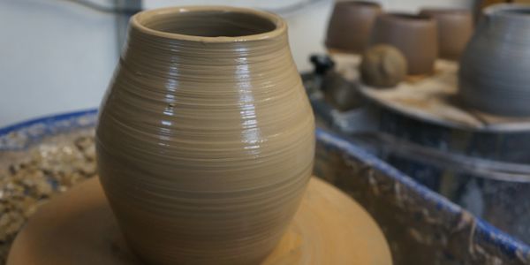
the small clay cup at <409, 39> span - 9.7 centimetres
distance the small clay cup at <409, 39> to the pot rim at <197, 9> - 46.8 centimetres
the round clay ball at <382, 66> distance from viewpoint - 105.3 centimetres
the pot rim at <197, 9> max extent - 13.0 centimetres
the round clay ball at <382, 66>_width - 6.1 centimetres
